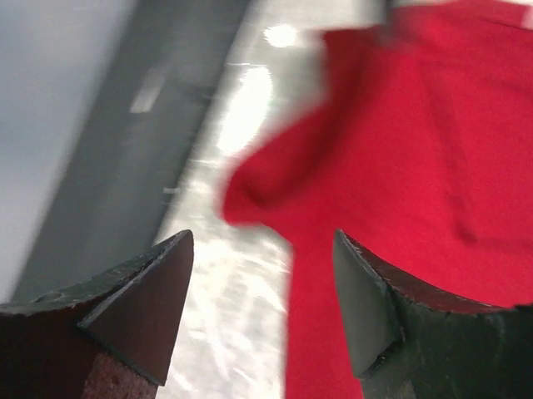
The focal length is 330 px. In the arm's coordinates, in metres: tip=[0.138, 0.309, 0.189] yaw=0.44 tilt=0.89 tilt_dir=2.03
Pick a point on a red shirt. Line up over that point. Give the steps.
Red shirt: pixel (400, 166)
Going straight down, the gripper lands at: (274, 219)
Offset right in the image: about 0.124 m
Offset up in the image: about 0.052 m
Image right, in the arm's axes = (cos(yaw), sin(yaw)) = (cos(0.44), sin(0.44)) = (0.905, 0.426)
Image up, in the arm's axes = (-sin(yaw), cos(yaw)) = (-0.426, 0.905)
Move = offset right * image right + offset up * image up = 0.124 * (0.905, 0.426) + 0.052 * (-0.426, 0.905) = (0.090, 0.100) m
Target = tip + move = (0.138, 0.309) + (0.090, 0.100) = (0.228, 0.409) m
Distance to move = sqrt(0.090^2 + 0.100^2) = 0.135 m
Lined up already (within 0.02 m)? 0.135 >= 0.02, so no
